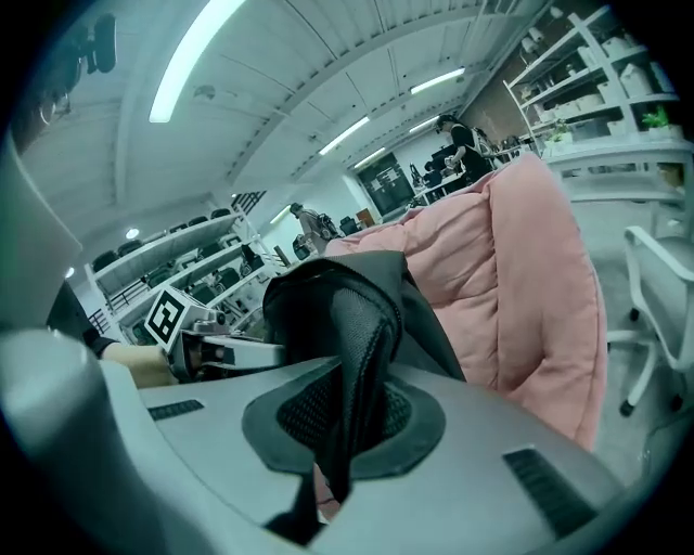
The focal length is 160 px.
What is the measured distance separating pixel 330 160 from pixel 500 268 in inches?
208.20

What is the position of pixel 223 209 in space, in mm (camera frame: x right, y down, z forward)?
(-1876, -1011, 2028)

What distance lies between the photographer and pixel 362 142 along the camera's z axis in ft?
13.632

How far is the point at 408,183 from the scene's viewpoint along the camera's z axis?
16.847 feet

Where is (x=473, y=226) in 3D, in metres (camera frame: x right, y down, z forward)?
(0.250, -0.101, 0.273)

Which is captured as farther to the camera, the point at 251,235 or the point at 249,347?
the point at 251,235

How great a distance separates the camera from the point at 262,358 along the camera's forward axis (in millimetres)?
166

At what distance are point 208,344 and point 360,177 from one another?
21.326ft

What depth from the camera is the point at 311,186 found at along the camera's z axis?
4.582 metres

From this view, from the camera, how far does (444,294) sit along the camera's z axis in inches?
13.52

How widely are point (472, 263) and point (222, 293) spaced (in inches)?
84.77

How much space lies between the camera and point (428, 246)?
343 millimetres

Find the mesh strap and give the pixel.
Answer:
[352,369]

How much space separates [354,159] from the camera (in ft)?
15.746

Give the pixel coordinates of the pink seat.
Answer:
(530,260)

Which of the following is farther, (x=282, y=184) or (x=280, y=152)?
(x=282, y=184)

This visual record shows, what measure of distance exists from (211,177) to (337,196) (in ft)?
10.987

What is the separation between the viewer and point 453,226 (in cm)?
29.6

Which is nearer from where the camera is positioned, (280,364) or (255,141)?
(280,364)
